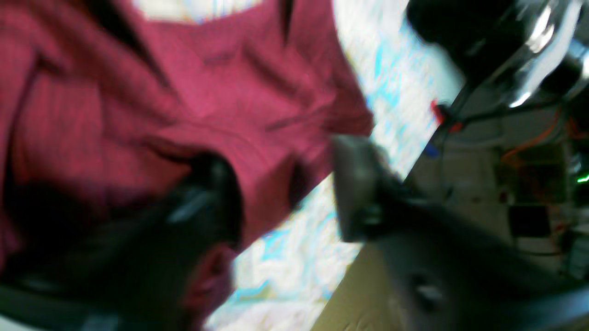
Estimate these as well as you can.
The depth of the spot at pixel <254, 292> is 20 cm.
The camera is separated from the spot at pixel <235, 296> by 19 cm.
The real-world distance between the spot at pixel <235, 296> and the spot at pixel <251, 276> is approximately 2 cm.
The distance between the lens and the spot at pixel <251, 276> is 20 cm.
